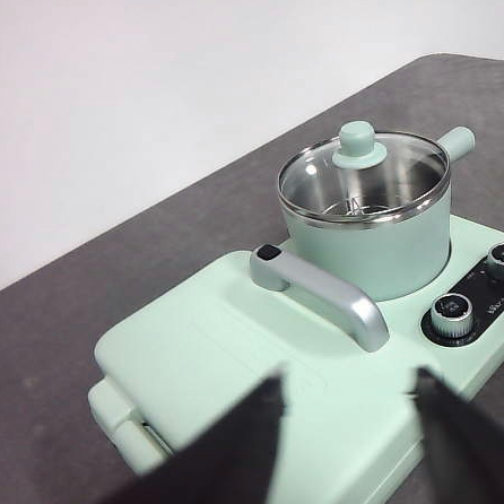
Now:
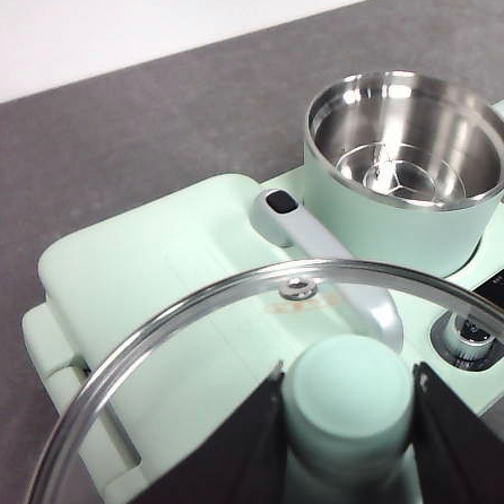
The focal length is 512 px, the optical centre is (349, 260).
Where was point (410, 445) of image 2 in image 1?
moved
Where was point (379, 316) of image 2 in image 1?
[359, 310]
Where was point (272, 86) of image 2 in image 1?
[264, 191]
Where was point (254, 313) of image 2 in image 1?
[264, 341]
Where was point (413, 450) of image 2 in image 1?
moved
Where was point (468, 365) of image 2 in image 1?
[459, 342]
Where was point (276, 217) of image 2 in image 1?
[266, 264]
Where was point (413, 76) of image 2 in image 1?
hidden
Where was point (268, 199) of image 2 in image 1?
[258, 253]
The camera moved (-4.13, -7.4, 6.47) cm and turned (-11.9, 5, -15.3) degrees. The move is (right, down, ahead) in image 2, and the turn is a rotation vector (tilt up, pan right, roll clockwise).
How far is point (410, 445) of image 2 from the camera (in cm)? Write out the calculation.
Same point in image 1: it moved, so can't triangulate
Depth by eye ≈ 11.1 cm
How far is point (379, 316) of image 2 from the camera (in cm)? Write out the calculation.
Same point in image 1: (359, 310)
Lens distortion: small
Without the rotation = (359, 310) rotated by (11.9, -5, 15.3) degrees = (315, 199)
Shift in y = 199 − 316 = -117 px
Pixels from centre = 199 − 260 = -61 px
Depth = (focal length × move down − pixels from centre × move ahead) ÷ shift = (512 × (-7.4) − (-61) × 6.47) ÷ (-117) = (-3788.8 − (-394.67)) ÷ (-117) = -3394.13 ÷ (-117) = 29.0 cm
